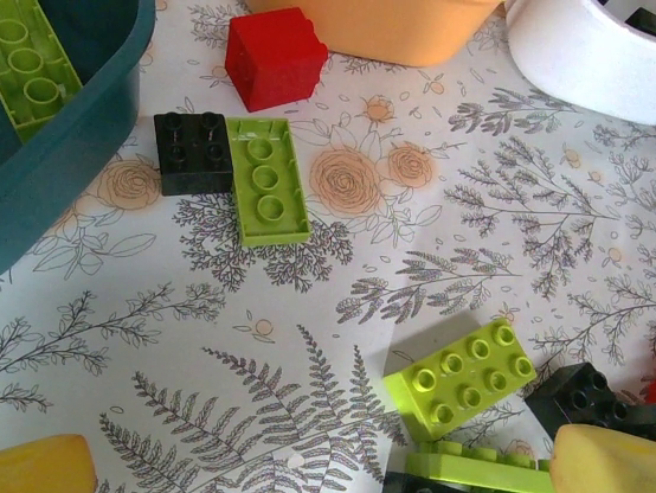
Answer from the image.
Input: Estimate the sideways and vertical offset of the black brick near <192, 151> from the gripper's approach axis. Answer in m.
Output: Left: 0.055 m, up: 0.036 m.
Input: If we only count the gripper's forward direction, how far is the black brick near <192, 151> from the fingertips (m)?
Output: 0.140 m.
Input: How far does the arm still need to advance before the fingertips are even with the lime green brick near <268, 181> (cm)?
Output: 15.2 cm.
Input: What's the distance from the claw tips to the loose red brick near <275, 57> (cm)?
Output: 19.0 cm.
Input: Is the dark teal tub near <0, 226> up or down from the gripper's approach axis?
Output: Up.
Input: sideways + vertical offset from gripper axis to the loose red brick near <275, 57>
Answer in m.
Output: Left: 0.020 m, up: 0.074 m.
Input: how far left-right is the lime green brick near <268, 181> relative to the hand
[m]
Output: Left: 0.023 m.
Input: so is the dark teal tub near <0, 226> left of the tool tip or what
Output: Yep.
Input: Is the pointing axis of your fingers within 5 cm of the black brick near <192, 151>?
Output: Nope.
